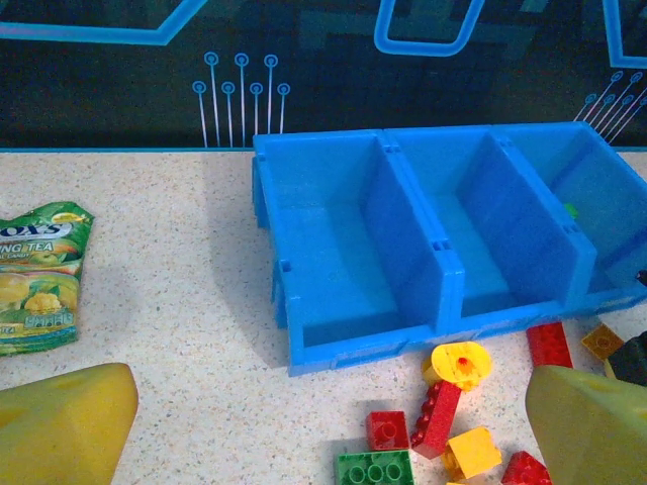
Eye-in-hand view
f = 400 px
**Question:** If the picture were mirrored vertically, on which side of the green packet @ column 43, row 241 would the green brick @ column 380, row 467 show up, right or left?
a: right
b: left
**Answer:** a

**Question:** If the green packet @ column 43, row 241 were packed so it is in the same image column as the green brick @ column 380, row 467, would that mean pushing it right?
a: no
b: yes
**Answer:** b

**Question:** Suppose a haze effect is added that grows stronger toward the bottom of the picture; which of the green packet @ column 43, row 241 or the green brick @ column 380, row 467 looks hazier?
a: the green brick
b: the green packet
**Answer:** a

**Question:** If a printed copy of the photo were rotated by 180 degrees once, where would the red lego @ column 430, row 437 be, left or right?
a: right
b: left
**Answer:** b

